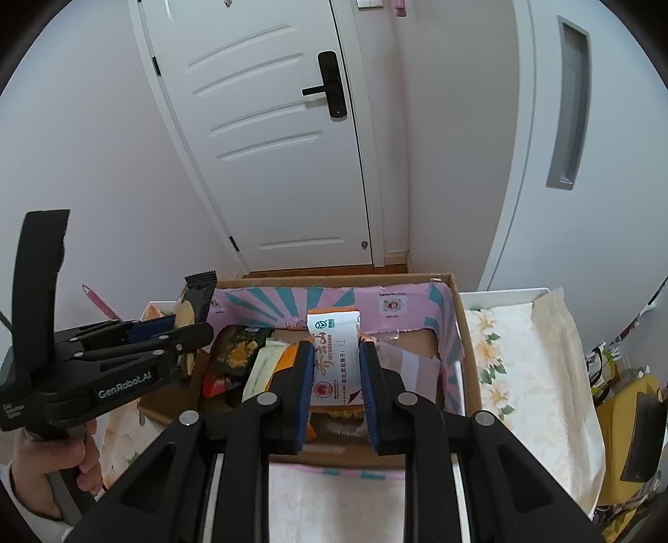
How much farther from the camera is pixel [335, 254] than pixel [474, 299]? Give it in cm. Number only.

109.9

How much farther from the camera is pixel [332, 204] than pixel [464, 121]? Give it in cm. Number only.

86.6

How much farther from the camera is pixel [312, 369] than pixel [271, 442]? Give it in cm. Number only.

3.9

What's the distance from my viewpoint to pixel [180, 273]? Give it in cm. Number only.

102.1

